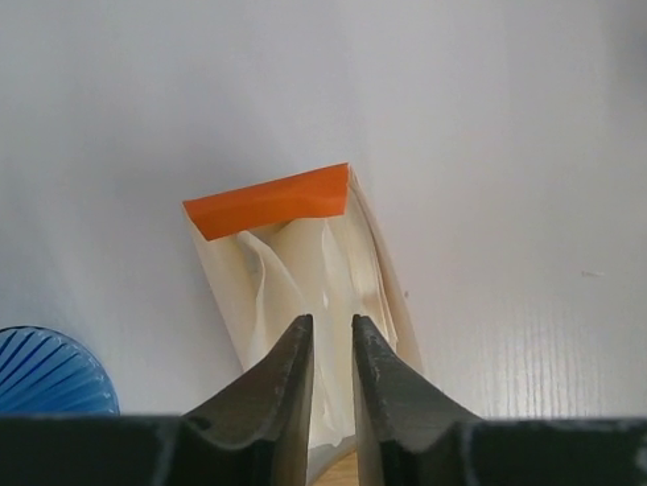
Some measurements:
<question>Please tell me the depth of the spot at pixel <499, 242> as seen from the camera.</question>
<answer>Depth: 28.9 centimetres.</answer>
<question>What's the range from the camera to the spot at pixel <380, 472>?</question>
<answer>The camera is 6.3 centimetres from the spot at pixel <380, 472>.</answer>
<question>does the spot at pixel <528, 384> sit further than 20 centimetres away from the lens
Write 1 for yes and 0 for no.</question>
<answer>1</answer>
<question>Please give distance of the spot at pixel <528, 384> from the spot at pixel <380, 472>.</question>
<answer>About 25.2 centimetres apart.</answer>
